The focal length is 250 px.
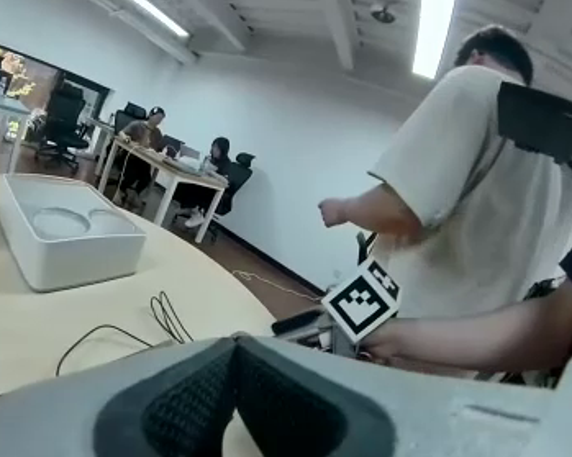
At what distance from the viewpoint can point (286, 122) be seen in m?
3.050

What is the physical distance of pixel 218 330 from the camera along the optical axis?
0.396m

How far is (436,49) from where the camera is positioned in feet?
4.605

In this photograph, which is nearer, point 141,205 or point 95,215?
point 95,215

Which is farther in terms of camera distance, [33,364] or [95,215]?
[95,215]

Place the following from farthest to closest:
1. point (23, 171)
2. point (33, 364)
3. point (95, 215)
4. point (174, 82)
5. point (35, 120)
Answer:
point (174, 82)
point (35, 120)
point (23, 171)
point (95, 215)
point (33, 364)

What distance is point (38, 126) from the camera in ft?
7.820

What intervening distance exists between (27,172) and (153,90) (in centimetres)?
295.8

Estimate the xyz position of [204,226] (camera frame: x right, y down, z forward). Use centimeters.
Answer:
(-92.4, -1.6, 270.0)

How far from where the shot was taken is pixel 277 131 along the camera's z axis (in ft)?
10.148

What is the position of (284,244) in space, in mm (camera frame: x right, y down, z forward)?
(-17, 204, 3094)

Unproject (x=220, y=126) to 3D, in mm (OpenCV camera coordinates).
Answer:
(-933, -1511, 3396)

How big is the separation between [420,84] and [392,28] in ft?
2.282

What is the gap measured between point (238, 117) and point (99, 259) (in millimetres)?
3432

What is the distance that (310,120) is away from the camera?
2.943m

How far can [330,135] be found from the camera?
2.867 metres

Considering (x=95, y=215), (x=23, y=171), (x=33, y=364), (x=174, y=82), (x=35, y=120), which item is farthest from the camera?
(x=174, y=82)

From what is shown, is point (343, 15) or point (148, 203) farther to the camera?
point (148, 203)

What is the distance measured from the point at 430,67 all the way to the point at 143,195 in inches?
130.87

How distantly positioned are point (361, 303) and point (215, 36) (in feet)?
15.081

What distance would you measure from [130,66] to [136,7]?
1.264m

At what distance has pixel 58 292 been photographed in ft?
0.834

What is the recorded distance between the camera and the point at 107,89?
130.69 inches
